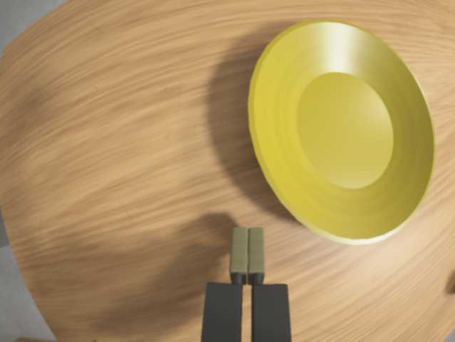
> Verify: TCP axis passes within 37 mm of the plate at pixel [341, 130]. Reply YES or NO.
NO.
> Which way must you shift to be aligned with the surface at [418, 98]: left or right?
Right.
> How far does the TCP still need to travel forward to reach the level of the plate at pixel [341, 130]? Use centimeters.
About 5.7 cm.
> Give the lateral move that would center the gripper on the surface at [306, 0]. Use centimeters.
Right by 4.9 cm.
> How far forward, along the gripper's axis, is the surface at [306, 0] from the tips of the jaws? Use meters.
About 0.141 m.
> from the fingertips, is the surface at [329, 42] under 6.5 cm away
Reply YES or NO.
NO.
